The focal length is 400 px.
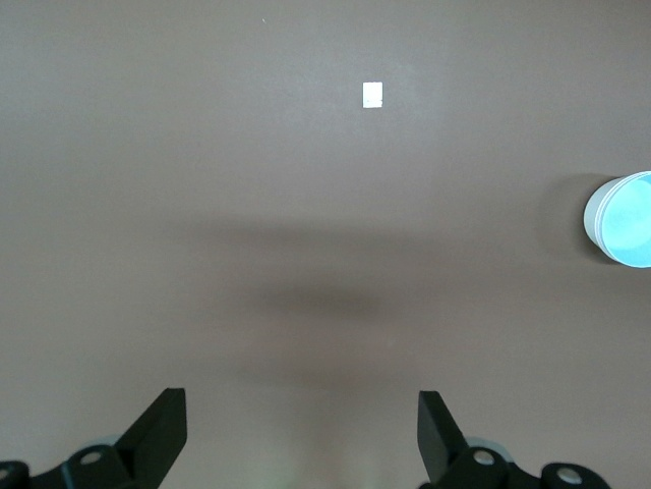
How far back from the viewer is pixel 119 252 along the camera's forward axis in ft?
1.824

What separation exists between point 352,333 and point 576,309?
1.070 ft

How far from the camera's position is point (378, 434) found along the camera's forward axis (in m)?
0.629

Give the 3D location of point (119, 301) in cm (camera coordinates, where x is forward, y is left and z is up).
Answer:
(57.7, 30.8, -7.7)

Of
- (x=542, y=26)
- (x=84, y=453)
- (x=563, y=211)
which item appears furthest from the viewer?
(x=563, y=211)

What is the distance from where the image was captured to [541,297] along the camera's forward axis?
56.2 cm

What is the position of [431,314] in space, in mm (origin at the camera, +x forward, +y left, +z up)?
(572, -150, -95)

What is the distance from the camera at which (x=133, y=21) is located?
1.564 feet

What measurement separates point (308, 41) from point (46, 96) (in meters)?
0.344

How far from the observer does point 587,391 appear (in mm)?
600

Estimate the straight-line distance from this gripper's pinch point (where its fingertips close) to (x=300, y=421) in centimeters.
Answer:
50.9

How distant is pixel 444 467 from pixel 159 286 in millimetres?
533

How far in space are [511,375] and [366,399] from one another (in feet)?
0.732

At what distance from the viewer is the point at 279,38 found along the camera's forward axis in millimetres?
479

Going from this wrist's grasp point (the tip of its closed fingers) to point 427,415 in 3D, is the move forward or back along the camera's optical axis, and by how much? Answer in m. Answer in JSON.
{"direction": "back", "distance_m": 0.031}

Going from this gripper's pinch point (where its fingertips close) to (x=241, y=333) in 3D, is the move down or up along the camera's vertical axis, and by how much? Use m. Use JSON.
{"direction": "down", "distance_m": 0.064}

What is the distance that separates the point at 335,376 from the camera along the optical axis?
601 mm

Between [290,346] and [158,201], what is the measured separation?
280mm

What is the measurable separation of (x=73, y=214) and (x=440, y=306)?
533mm

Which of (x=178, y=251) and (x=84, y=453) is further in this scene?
(x=178, y=251)

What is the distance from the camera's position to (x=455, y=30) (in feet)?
1.551

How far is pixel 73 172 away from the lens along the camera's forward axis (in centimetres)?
52.8

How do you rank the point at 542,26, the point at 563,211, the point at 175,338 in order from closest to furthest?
1. the point at 542,26
2. the point at 563,211
3. the point at 175,338

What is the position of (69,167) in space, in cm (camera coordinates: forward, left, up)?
(52.6, 34.8, 10.9)

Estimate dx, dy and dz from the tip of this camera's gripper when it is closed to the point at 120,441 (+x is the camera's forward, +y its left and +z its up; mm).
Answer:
(-51, 50, 6)

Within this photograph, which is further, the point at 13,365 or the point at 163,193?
the point at 13,365
